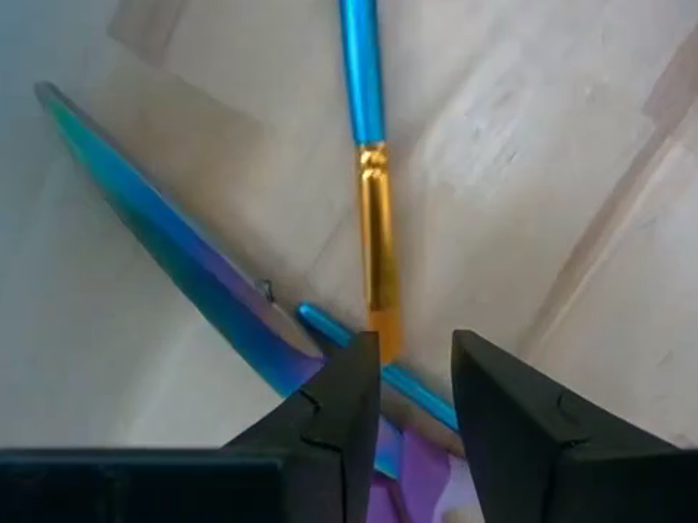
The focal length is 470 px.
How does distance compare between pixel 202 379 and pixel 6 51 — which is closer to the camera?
pixel 6 51

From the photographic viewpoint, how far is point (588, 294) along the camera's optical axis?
119 mm

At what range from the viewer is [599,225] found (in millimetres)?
114

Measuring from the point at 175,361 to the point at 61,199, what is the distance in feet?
0.149

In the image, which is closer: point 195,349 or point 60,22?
point 60,22

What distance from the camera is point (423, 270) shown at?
11.5 cm

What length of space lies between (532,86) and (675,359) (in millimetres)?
87

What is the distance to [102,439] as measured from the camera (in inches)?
4.97

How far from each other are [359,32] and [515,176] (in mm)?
47

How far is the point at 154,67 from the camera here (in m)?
0.100

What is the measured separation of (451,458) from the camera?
0.417 ft

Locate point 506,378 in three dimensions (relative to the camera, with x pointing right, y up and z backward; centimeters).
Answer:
(2.7, -2.0, -7.8)

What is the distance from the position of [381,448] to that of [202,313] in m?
0.057

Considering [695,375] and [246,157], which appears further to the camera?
[695,375]

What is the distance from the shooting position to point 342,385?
0.249 feet

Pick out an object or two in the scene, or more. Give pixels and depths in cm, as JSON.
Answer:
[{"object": "blue-and-gold brush", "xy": [370, 160], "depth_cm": 10.5}]

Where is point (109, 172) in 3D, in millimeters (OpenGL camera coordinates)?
(-50, 19, -102)

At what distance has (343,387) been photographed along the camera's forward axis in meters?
0.075
